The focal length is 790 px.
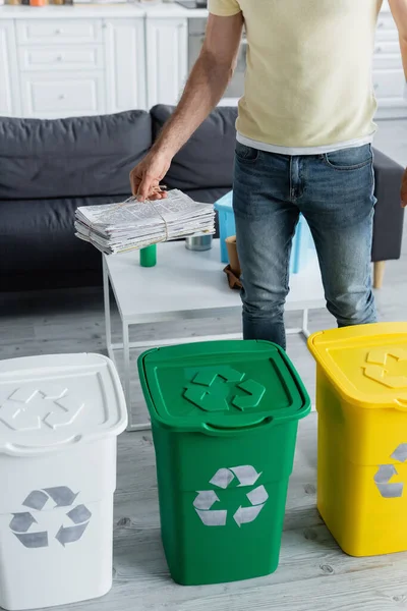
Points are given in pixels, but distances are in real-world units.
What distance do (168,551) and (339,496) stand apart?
0.41 m

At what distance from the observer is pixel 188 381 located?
1660 mm

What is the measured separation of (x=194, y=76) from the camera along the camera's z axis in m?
1.96

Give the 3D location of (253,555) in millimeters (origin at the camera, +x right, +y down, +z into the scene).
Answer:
(112, 554, 1752)

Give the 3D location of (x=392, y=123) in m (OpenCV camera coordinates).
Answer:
(1.43, -1.38, 5.99)

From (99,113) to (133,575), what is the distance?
393cm

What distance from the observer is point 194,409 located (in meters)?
1.57

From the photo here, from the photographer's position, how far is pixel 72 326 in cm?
296

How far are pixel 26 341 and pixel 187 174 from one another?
0.93 meters

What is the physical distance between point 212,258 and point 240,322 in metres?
0.48

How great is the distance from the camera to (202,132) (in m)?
3.15

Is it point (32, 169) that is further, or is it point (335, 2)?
point (32, 169)

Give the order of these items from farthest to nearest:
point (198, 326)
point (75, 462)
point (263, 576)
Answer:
1. point (198, 326)
2. point (263, 576)
3. point (75, 462)

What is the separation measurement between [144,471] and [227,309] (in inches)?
20.4

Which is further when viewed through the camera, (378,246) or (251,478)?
(378,246)

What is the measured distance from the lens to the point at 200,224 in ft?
7.64

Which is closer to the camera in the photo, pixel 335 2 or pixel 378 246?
pixel 335 2

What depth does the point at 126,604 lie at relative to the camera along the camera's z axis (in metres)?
1.73

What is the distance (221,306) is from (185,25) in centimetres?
335

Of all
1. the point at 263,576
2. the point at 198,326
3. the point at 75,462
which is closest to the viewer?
the point at 75,462

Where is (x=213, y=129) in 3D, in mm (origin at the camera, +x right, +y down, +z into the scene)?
(39, -701, 3154)

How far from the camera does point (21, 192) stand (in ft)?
10.2

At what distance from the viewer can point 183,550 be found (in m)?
1.70
